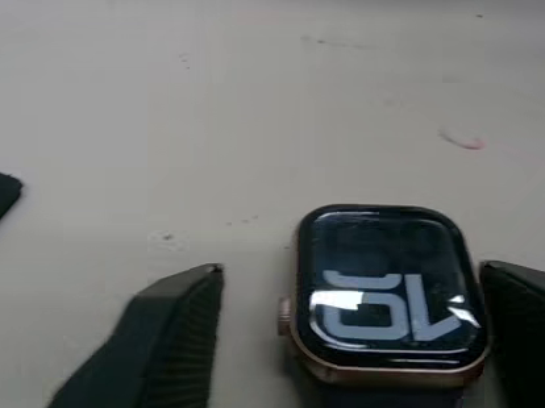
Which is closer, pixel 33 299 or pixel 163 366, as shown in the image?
pixel 163 366

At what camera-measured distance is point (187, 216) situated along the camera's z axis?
0.379 feet

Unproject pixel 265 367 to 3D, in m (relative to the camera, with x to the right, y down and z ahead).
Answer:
(-0.002, 0.030, 0.095)

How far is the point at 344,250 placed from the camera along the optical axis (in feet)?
0.31

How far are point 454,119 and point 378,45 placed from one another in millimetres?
35

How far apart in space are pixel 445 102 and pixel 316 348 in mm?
86

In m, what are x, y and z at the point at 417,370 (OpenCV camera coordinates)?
(0.022, 0.026, 0.078)

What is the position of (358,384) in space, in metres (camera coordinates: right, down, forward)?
(0.013, 0.028, 0.079)

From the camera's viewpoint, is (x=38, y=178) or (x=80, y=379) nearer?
(x=80, y=379)

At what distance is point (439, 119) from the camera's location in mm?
134

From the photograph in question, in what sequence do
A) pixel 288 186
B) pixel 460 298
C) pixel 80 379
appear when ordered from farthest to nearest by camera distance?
pixel 288 186 > pixel 460 298 > pixel 80 379

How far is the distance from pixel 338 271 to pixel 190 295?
2.6 cm

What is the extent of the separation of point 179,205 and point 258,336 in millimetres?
36

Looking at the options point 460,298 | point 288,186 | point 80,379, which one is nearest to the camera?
point 80,379

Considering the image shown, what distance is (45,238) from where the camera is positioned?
0.11 metres

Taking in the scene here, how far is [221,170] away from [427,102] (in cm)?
5.8

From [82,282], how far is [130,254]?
11 mm

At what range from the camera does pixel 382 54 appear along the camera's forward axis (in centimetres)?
15.1

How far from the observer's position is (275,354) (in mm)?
97

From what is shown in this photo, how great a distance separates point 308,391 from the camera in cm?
9.3

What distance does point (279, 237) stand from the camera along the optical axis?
0.367 feet

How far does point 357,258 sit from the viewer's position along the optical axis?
0.09 meters
